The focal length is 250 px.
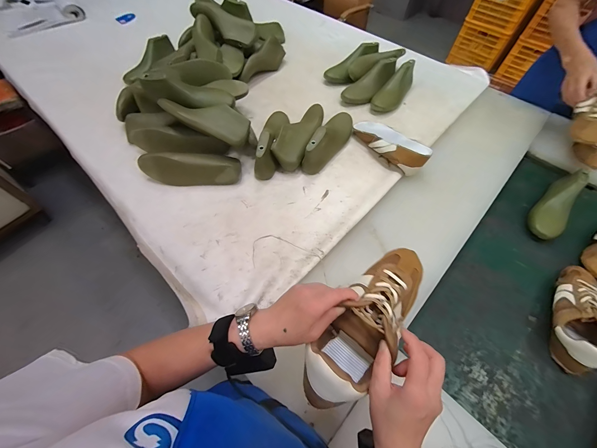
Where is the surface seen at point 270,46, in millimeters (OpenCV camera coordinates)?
(-115, -718, 1026)

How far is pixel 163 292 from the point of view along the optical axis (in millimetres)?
1332

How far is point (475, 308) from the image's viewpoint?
607mm

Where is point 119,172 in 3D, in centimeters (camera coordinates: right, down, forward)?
(-51.7, -15.0, 73.6)

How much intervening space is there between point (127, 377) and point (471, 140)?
3.339 feet

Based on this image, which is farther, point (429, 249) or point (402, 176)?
point (402, 176)

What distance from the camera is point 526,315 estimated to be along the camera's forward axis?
60.6cm

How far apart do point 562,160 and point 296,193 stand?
871 mm

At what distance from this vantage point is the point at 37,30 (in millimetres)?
1089

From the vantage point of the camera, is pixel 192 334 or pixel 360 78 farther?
pixel 360 78

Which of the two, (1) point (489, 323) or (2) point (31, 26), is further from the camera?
(2) point (31, 26)

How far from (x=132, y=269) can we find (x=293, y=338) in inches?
54.76

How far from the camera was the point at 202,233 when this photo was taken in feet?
2.155

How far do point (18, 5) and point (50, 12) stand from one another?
0.143 metres

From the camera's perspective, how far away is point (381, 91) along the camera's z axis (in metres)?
0.935

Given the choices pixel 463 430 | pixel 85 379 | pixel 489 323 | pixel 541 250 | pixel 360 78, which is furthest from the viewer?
pixel 360 78

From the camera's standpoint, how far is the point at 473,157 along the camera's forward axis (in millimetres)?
781

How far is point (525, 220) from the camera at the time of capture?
74.3cm

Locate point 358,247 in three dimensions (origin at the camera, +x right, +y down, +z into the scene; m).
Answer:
(0.153, 0.059, 0.647)

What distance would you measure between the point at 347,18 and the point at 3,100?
1.994 meters

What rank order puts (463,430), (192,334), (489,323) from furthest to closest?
(489,323)
(463,430)
(192,334)

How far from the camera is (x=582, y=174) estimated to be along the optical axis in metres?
0.728

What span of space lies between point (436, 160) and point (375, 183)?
21.7 cm
